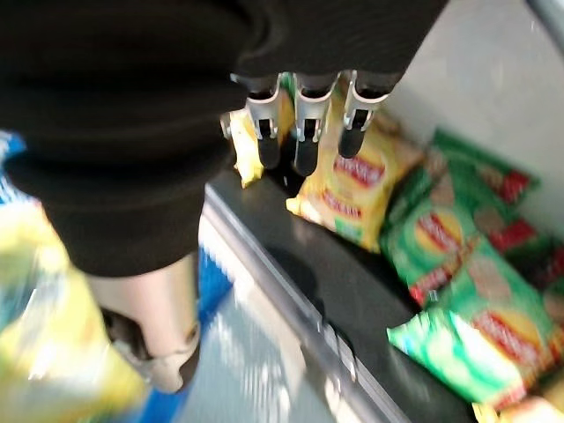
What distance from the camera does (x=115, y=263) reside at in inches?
3.95

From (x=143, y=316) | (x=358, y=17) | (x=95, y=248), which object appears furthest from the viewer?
(x=143, y=316)

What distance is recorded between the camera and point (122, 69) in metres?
0.053

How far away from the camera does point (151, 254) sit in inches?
4.01

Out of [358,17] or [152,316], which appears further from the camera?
[152,316]

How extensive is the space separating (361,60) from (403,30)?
0.43 inches

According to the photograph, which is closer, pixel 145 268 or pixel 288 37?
pixel 288 37

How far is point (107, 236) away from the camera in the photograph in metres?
0.090

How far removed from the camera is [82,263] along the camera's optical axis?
0.329ft

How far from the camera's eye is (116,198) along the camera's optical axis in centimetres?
7.2

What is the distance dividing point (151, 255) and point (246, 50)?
0.075 meters

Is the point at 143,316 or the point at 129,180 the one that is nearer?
the point at 129,180

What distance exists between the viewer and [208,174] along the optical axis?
0.264ft

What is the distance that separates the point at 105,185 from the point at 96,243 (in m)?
0.031

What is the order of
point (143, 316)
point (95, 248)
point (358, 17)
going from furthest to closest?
point (143, 316) > point (95, 248) > point (358, 17)

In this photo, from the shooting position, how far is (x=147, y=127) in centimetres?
6.1

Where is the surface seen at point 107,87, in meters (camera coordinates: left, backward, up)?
(0.032, -0.055, 0.027)

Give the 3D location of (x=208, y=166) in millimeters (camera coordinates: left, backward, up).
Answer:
(17, -79, 17)

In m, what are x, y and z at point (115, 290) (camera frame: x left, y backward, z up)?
(0.063, -0.115, -0.027)

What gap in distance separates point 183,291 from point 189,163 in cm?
7.4

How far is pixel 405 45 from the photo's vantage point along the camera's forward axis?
68 millimetres

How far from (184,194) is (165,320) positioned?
0.088m
